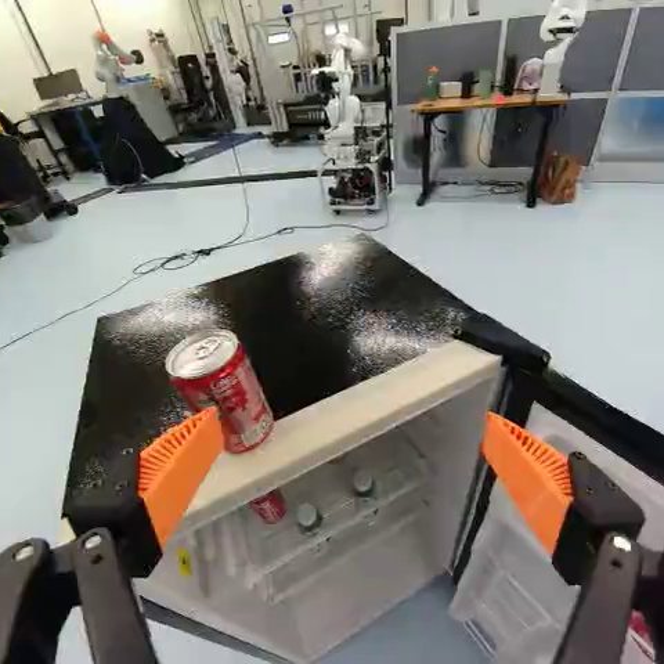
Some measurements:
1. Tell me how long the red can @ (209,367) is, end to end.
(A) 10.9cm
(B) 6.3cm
A
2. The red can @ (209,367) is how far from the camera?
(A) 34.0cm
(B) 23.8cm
B
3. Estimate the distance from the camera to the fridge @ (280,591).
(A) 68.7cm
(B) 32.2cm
A
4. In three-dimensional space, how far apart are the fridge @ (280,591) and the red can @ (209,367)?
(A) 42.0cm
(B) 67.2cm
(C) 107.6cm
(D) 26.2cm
B
